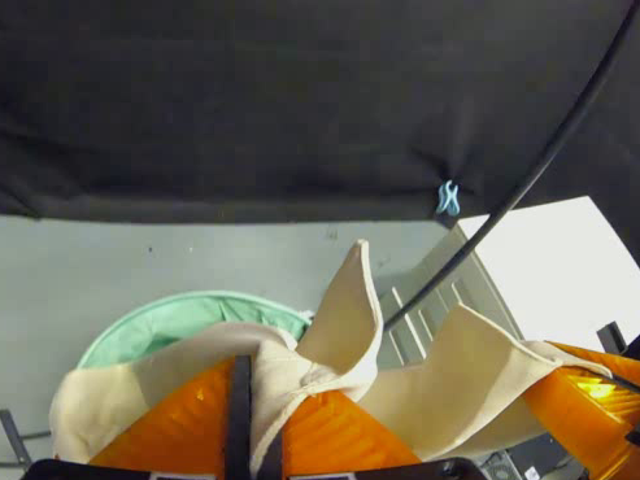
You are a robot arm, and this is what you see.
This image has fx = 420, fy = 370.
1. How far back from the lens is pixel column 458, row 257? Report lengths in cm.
72.0 centimetres.
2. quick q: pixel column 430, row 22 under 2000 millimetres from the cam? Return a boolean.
True
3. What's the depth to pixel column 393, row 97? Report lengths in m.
1.051 metres.
